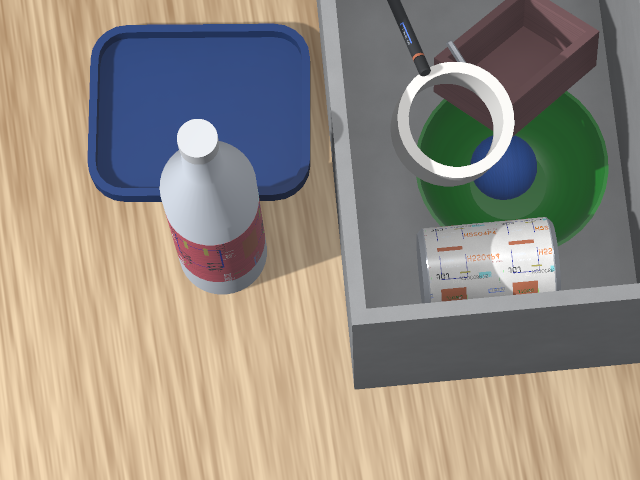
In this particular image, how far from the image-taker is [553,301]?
1725mm

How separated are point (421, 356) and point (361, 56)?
1.025 ft

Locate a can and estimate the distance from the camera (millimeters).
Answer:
(488, 260), 1829 millimeters

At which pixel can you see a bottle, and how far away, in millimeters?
(213, 211), 1763 millimeters

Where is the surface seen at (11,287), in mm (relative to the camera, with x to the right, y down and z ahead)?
(-265, 41, 1966)

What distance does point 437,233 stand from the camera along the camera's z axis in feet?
6.057

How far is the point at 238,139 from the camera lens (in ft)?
6.549

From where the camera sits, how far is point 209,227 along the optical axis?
5.830 feet

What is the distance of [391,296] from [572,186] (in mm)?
182

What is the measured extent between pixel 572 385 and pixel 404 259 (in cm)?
17.9

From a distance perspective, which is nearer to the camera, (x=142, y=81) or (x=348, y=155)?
(x=348, y=155)

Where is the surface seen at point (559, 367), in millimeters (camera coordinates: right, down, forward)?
(201, 107, 1923)

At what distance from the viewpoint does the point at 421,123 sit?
1.996 meters

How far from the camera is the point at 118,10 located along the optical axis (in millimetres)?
2036

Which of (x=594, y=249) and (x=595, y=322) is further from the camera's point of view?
(x=594, y=249)

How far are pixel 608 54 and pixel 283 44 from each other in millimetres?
285

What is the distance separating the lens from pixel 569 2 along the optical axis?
79.74 inches

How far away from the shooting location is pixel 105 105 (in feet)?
6.587
